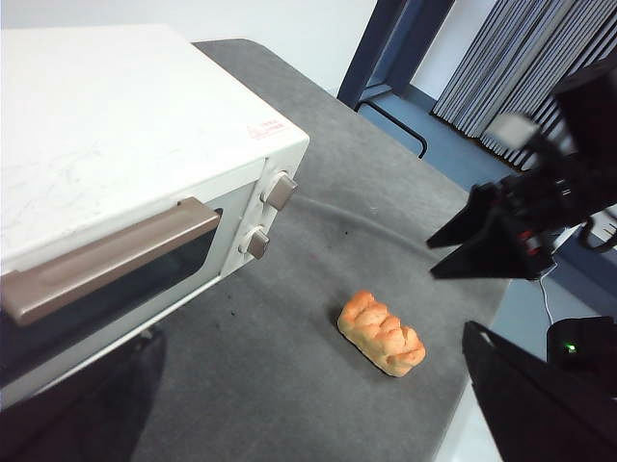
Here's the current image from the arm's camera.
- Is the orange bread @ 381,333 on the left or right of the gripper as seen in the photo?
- right
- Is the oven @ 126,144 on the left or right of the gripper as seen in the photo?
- left
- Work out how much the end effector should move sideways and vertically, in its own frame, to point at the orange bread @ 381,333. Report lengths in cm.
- right by 7.3 cm, then down by 20.9 cm
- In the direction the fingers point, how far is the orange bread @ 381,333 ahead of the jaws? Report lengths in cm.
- 31.6 cm
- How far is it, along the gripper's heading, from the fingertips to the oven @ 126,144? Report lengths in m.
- 0.194 m
